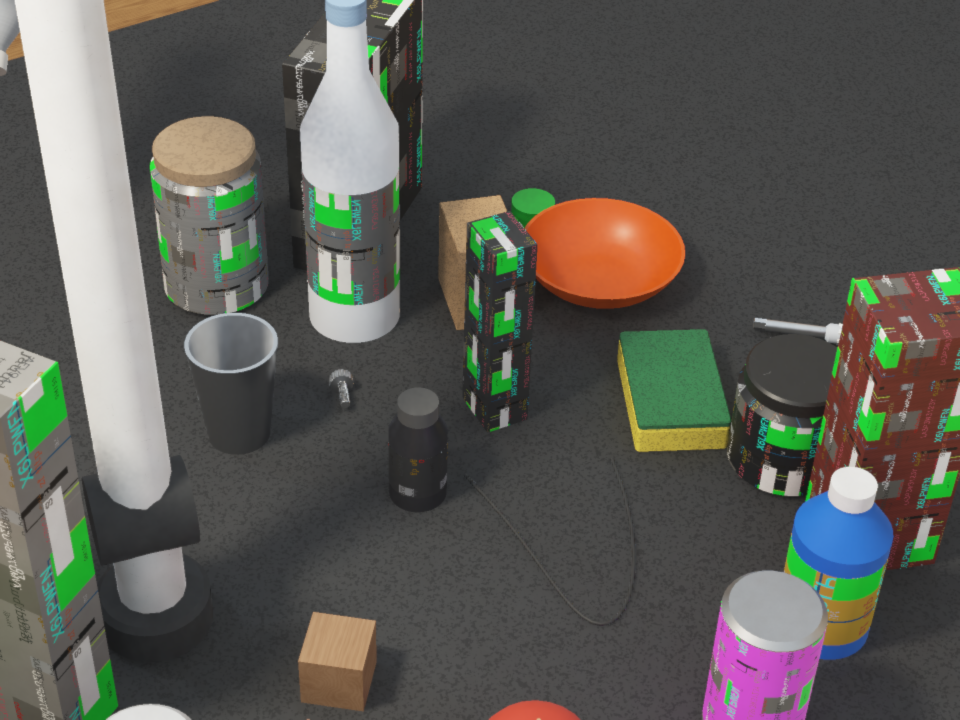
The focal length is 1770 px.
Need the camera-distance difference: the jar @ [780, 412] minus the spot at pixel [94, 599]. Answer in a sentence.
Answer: Seen from the camera, the jar @ [780, 412] lies further off than the spot at pixel [94, 599] by about 0.19 m.
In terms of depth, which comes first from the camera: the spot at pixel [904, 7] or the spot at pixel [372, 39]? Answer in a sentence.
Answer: Weighing the spot at pixel [904, 7] against the spot at pixel [372, 39] for camera distance, the nearer is the spot at pixel [372, 39].
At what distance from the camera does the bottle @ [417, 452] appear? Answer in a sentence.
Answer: The bottle @ [417, 452] is at a depth of 1.28 m.
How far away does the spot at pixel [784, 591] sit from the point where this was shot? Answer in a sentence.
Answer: By my estimate, the spot at pixel [784, 591] is 1.11 m from the camera.
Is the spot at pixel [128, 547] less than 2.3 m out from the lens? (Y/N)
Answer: Y
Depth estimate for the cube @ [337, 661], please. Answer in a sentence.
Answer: From where the picture was taken, the cube @ [337, 661] is about 1.16 m away.
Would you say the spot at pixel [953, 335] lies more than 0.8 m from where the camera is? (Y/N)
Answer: Y
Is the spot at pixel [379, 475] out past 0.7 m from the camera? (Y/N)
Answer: Y
